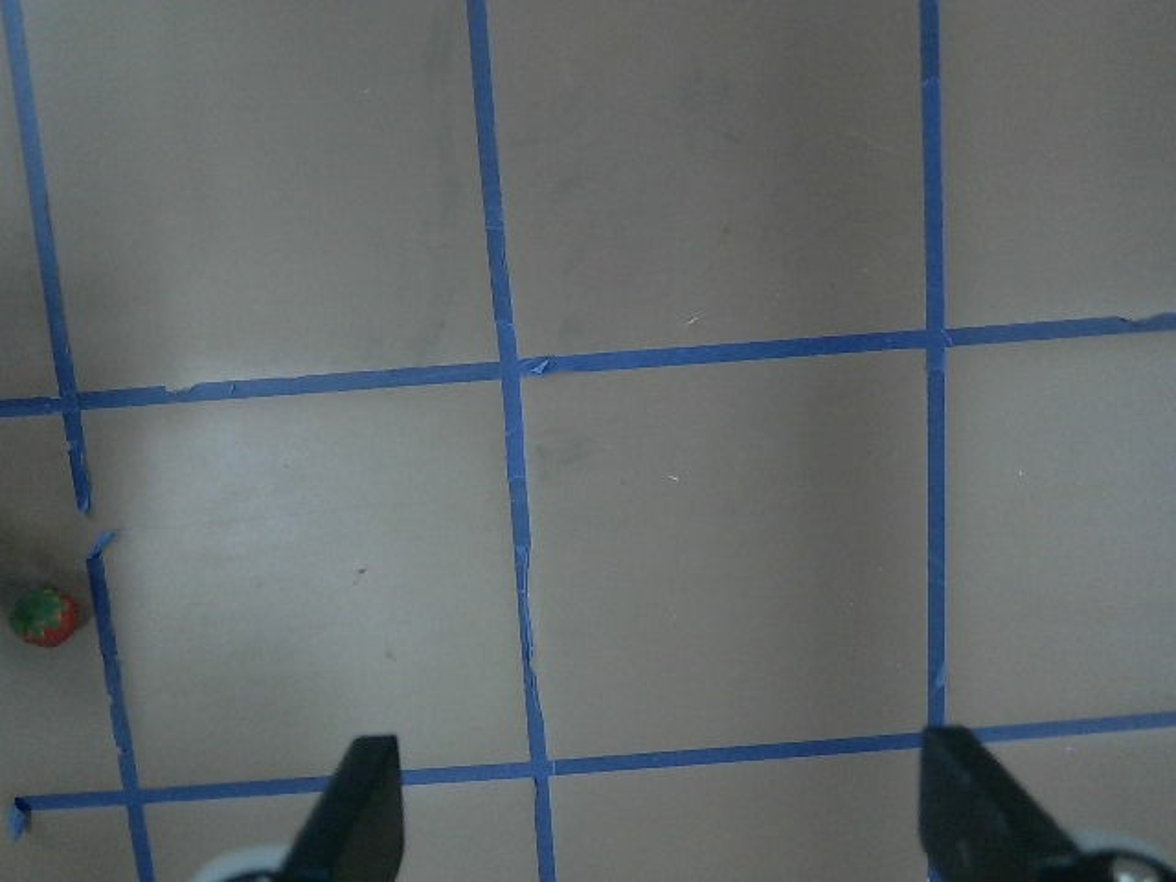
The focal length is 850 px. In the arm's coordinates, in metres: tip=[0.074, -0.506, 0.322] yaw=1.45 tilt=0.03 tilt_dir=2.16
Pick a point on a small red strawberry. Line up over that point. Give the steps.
Small red strawberry: at (46, 614)
Where the gripper would land: (607, 496)
Gap right in the image ≈ -0.309 m
Gap up in the image ≈ -0.054 m
Image right, in the arm's axes = (cos(yaw), sin(yaw)) = (cos(1.45), sin(1.45)) = (0.121, 0.993)
Image up, in the arm's axes = (-sin(yaw), cos(yaw)) = (-0.993, 0.121)
Move = gap right · image right + gap up · image up = -0.309 · (0.121, 0.993) + (-0.054) · (-0.993, 0.121) = (0.016, -0.313) m
New position = tip + move = (0.074, -0.506) + (0.016, -0.313) = (0.090, -0.819) m
Distance to move = √(0.016² + (-0.313)²) = 0.313 m
Already lined up (within 0.02 m)? 0.313 ≥ 0.02, so no
